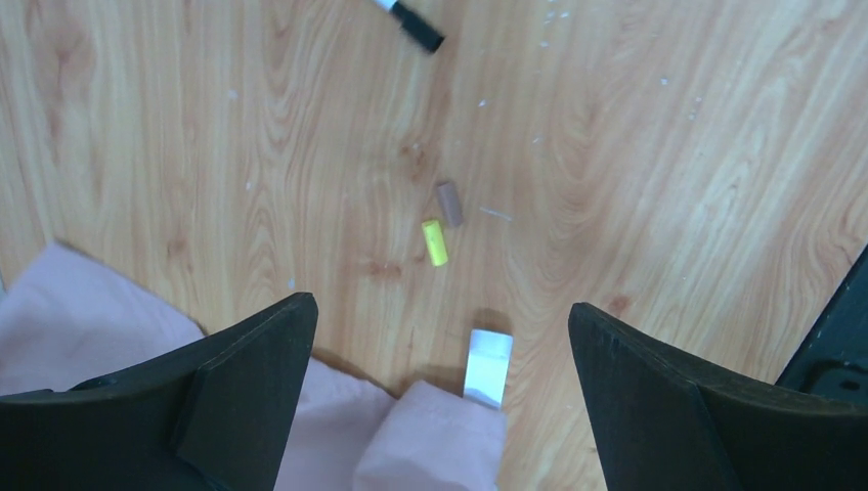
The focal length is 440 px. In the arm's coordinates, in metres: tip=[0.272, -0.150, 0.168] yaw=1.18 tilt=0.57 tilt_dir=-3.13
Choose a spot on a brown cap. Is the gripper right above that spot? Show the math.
Brown cap: pixel (447, 191)
Spot straight below the gripper: (500, 199)
Error right in the picture ≈ -0.035 m
Error up in the picture ≈ 0.004 m
Picture right, in the arm's axes = (cos(yaw), sin(yaw)) = (cos(1.18), sin(1.18)) = (0.381, 0.925)
Picture up, in the arm's axes = (-sin(yaw), cos(yaw)) = (-0.925, 0.381)
Move = error right × picture right + error up × picture up = -0.035 × (0.381, 0.925) + 0.004 × (-0.925, 0.381) = (-0.017, -0.031) m
Target = tip + move = (0.272, -0.150) + (-0.017, -0.031) = (0.255, -0.181) m
Length of the move = √((-0.017)² + (-0.031)²) = 0.035 m
Lined up (within 0.02 m)? 0.035 ≥ 0.02, so no
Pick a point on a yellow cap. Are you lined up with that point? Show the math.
Yellow cap: pixel (435, 242)
Spot straight below the gripper: (500, 199)
Error right in the picture ≈ -0.042 m
Error up in the picture ≈ -0.031 m
Picture right, in the arm's axes = (cos(yaw), sin(yaw)) = (cos(1.18), sin(1.18)) = (0.381, 0.925)
Picture up, in the arm's axes = (-sin(yaw), cos(yaw)) = (-0.925, 0.381)
Move = error right × picture right + error up × picture up = -0.042 × (0.381, 0.925) + (-0.031) × (-0.925, 0.381) = (0.013, -0.051) m
Target = tip + move = (0.272, -0.150) + (0.013, -0.051) = (0.285, -0.201) m
Length of the move = √(0.013² + (-0.051)²) = 0.053 m
Lined up (within 0.02 m)? 0.053 ≥ 0.02, so no
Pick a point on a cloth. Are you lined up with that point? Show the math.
Cloth: pixel (85, 326)
Spot straight below the gripper: (500, 199)
Error right in the picture ≈ -0.381 m
Error up in the picture ≈ -0.147 m
Picture right, in the arm's axes = (cos(yaw), sin(yaw)) = (cos(1.18), sin(1.18)) = (0.381, 0.925)
Picture up, in the arm's axes = (-sin(yaw), cos(yaw)) = (-0.925, 0.381)
Move = error right × picture right + error up × picture up = -0.381 × (0.381, 0.925) + (-0.147) × (-0.925, 0.381) = (-0.009, -0.408) m
Target = tip + move = (0.272, -0.150) + (-0.009, -0.408) = (0.263, -0.558) m
Length of the move = √((-0.009)² + (-0.408)²) = 0.408 m
Lined up (within 0.02 m)? 0.408 ≥ 0.02, so no
